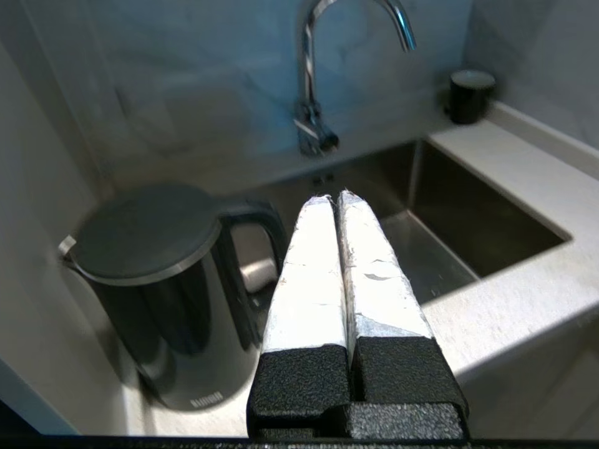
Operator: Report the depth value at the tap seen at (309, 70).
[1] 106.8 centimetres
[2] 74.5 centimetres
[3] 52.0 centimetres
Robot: 2
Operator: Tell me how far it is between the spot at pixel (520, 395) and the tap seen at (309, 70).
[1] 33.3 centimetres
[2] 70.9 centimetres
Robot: 2
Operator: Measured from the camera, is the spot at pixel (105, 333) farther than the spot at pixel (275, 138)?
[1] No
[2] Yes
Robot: 1
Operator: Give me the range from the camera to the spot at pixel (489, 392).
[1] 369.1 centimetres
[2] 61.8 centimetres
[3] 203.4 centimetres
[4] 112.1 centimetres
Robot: 2
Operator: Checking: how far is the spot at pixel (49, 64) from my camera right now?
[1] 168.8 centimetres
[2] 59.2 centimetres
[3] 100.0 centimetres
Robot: 2
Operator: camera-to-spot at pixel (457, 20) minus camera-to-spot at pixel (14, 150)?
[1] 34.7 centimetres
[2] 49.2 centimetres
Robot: 2
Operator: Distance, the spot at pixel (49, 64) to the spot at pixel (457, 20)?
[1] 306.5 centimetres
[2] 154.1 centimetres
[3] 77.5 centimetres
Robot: 3
